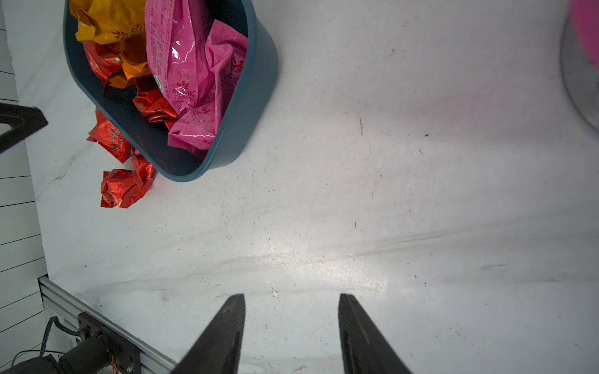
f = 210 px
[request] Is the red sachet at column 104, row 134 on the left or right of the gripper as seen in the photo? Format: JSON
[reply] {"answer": "left"}
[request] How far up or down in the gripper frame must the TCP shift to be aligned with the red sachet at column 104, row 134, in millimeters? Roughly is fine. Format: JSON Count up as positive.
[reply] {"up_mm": 22}
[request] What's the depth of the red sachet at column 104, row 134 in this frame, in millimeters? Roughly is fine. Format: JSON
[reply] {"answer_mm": 277}
